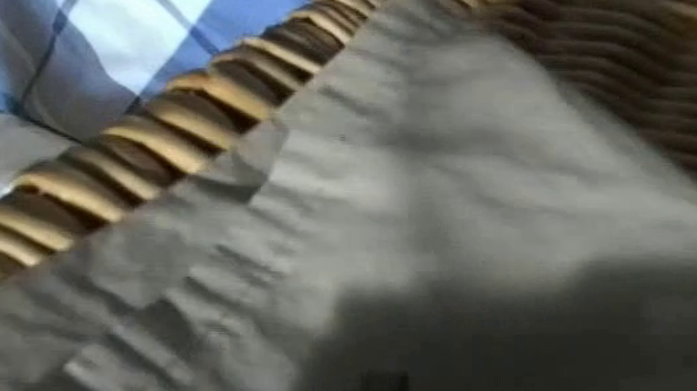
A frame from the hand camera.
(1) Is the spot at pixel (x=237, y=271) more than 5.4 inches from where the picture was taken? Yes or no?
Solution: Yes
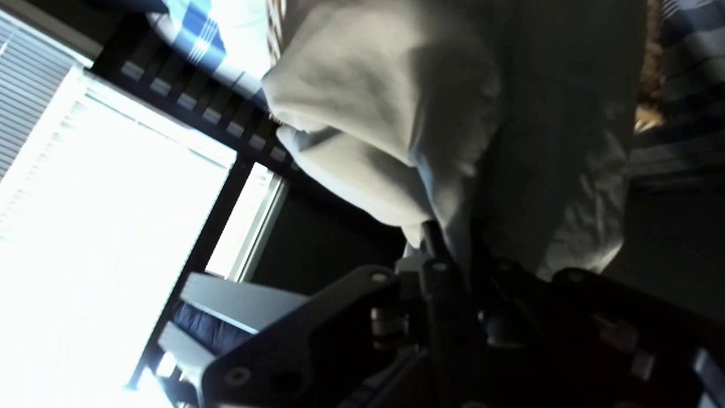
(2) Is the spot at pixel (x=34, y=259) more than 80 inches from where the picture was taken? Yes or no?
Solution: No
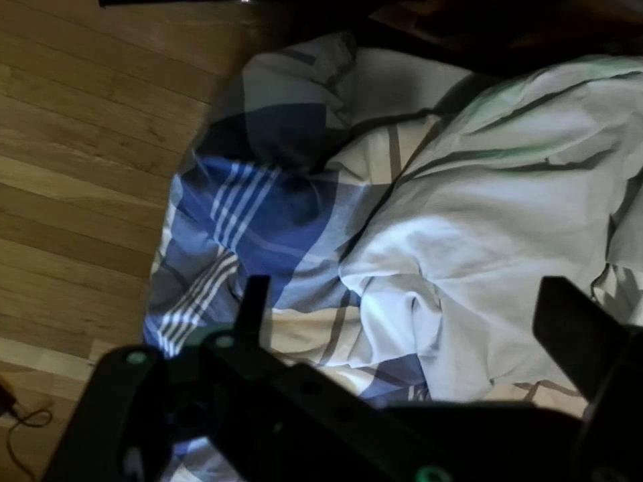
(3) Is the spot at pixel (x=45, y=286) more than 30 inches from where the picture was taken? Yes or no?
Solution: Yes
